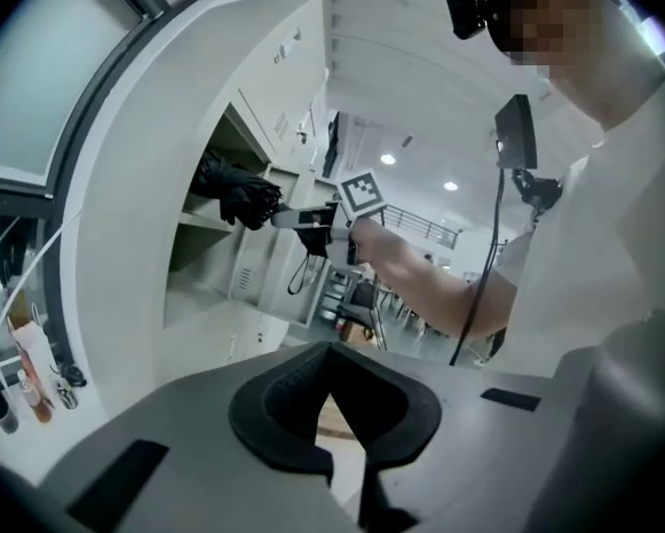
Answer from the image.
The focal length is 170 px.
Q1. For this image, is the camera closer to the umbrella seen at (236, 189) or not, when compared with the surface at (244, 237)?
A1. Yes.

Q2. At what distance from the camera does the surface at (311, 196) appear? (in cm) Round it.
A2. 46 cm.

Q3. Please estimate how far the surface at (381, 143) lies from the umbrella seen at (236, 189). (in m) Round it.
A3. 5.77 m.

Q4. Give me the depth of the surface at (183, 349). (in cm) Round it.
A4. 29 cm.

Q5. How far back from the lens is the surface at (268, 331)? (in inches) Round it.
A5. 42 in.

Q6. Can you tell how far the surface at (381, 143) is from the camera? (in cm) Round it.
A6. 447 cm.

